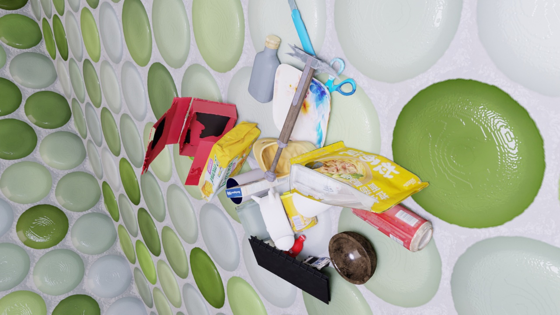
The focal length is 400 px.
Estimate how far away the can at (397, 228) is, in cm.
80.4
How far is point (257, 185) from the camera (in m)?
1.05
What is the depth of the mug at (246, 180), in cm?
115.9
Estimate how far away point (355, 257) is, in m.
0.88
